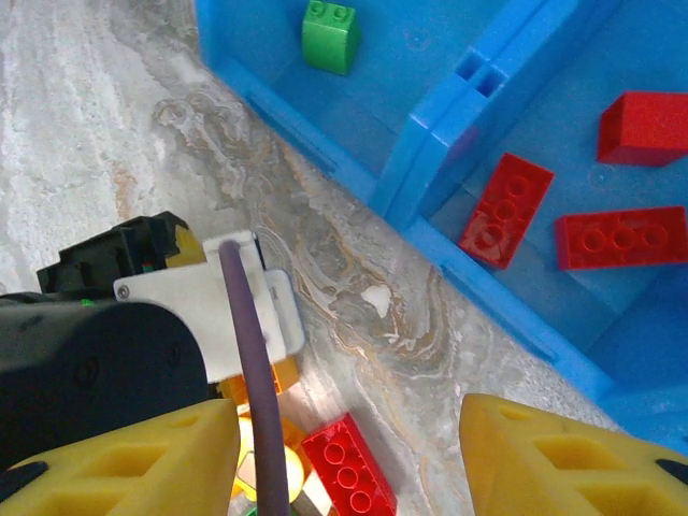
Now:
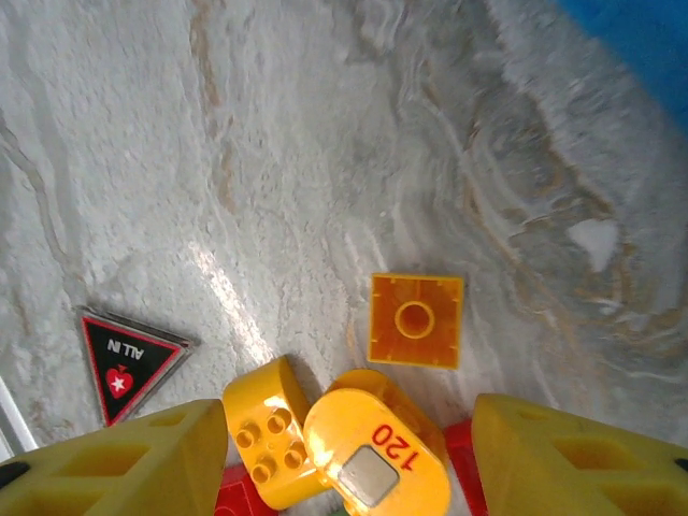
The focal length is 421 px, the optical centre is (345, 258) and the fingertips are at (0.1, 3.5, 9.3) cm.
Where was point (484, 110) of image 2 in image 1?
[301, 228]
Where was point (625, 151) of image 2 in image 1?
[384, 242]
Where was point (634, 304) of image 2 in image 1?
[406, 334]
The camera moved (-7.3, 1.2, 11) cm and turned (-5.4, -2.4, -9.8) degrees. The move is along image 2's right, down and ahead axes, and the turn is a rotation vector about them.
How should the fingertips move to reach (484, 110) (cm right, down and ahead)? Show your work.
Match in image 1: (301, 228)
Lens distortion: small
Corrected for the turn = (301, 228) rotated by (5.4, 2.4, 9.8) degrees = (327, 182)
Disparity in x = 327 - 484 = -157 px
Pixels from centre = 327 - 345 = -18 px
Depth = (focal length * move right - pixels from centre * move ahead) / disparity = (421 * (-7.3) - (-18) * 11) / (-157) = (-3073.3 - (-198)) / (-157) = -2875.3 / (-157) = 18.3 cm
Right of the camera = (x - centre x) * depth / focal length = (484 - 345) * 18.3 / 421 = 6.0 cm
Down from the camera = (y - centre y) * depth / focal length = (110 - 258) * 18.3 / 421 = -6.4 cm
Offset = (right, down, depth) - fingertips = (6.0, -6.4, 18.3) - (0.1, 3.5, 9.3) = (5.9, -9.9, 9.0) cm
Between the fingers? no
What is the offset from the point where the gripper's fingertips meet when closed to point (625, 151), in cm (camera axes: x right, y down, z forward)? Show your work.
Match in image 1: (384, 242)
Lens distortion: small
Corrected for the turn = (384, 242) rotated by (5.4, 2.4, 9.8) degrees = (408, 211)
Disparity in x = 408 - 625 = -217 px
Pixels from centre = 408 - 345 = 63 px
Depth = (focal length * move right - pixels from centre * move ahead) / disparity = (421 * (-7.3) - 63 * 11) / (-217) = (-3073.3 - 693) / (-217) = -3766.3 / (-217) = 17.4 cm
Right of the camera = (x - centre x) * depth / focal length = (625 - 345) * 17.4 / 421 = 11.6 cm
Down from the camera = (y - centre y) * depth / focal length = (151 - 258) * 17.4 / 421 = -4.4 cm
Offset = (right, down, depth) - fingertips = (11.6, -4.4, 17.4) - (0.1, 3.5, 9.3) = (11.5, -7.9, 8.1) cm
Between the fingers? no
